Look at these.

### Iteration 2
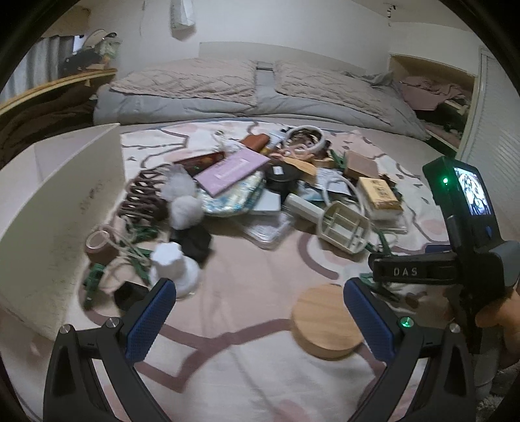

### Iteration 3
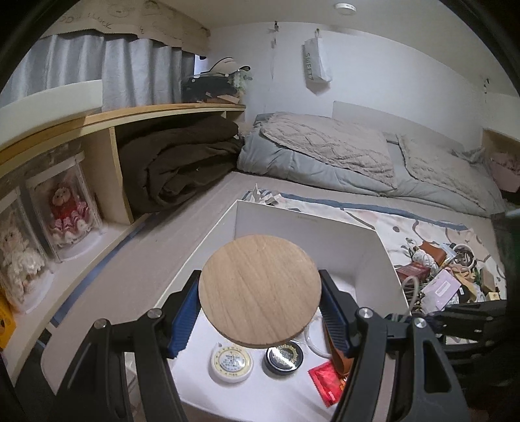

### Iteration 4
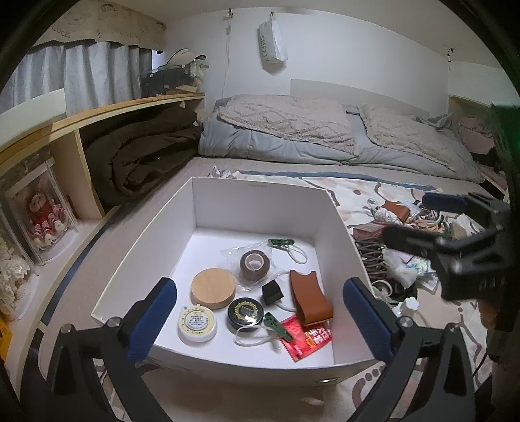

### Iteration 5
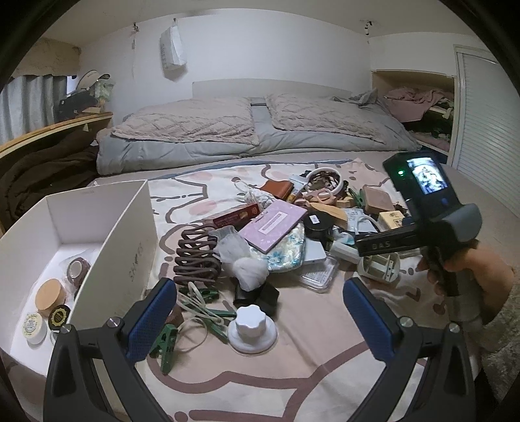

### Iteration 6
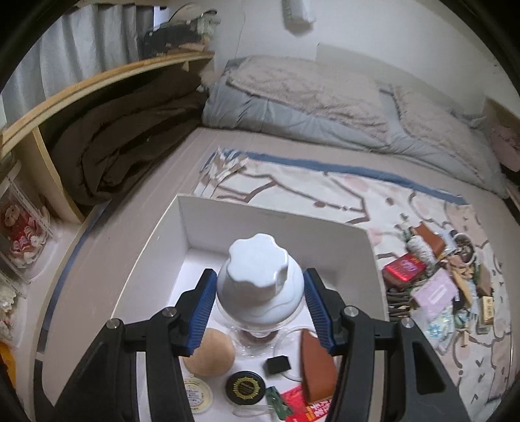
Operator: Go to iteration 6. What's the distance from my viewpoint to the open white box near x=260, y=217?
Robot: ~258 mm
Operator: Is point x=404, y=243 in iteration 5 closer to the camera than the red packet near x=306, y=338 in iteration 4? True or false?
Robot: True
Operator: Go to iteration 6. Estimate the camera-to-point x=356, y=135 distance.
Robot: ~659 mm
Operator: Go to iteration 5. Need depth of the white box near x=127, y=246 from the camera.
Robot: ~193 mm
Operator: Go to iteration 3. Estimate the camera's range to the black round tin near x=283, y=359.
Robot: ~210 mm
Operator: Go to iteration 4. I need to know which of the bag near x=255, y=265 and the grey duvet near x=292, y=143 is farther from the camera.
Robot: The grey duvet
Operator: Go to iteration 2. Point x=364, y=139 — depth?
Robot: ~558 mm
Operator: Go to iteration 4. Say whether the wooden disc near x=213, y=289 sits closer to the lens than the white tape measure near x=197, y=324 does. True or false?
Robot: False
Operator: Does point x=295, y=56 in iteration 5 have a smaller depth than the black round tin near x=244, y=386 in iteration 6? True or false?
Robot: False
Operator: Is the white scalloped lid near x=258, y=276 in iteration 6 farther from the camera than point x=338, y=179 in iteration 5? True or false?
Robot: False
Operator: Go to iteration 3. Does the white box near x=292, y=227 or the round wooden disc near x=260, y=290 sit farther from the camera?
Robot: The white box
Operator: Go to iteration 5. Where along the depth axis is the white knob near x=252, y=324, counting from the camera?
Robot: ~167 mm
